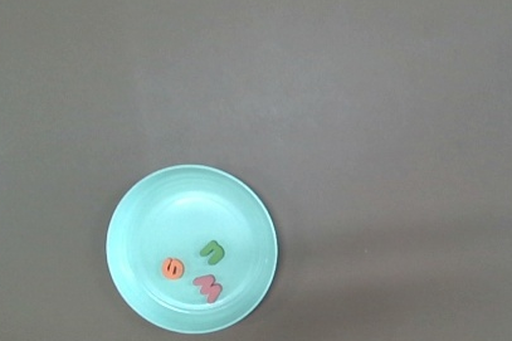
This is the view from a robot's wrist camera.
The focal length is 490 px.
Input: Width across the blue plate near column 193, row 242, please. Report lengths in centimeters.
Output: 19.8
Input: What's the distance to the blue plate near column 193, row 242 from the camera position in centimeters?
Output: 58.4
